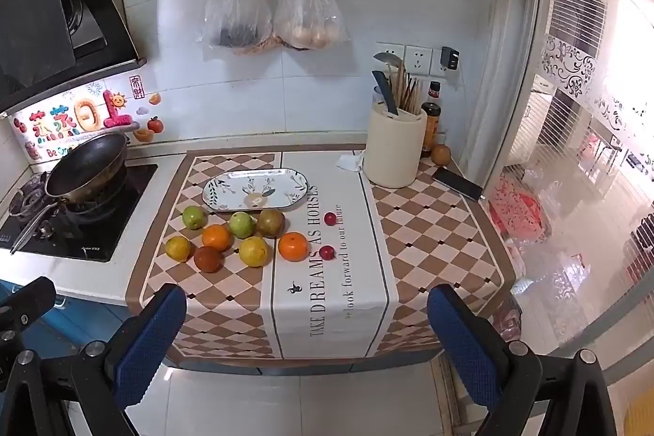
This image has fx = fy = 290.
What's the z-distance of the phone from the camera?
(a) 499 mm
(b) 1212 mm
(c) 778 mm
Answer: (c)
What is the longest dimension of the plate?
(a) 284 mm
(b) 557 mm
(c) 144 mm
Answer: (a)
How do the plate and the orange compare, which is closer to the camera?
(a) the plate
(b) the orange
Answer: (b)
